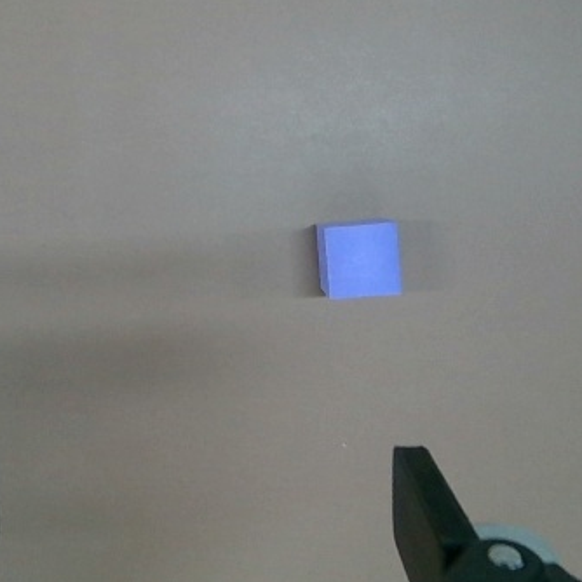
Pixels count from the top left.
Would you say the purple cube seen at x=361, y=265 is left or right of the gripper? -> right
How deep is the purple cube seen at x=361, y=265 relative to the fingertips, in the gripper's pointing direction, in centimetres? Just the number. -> 38.7
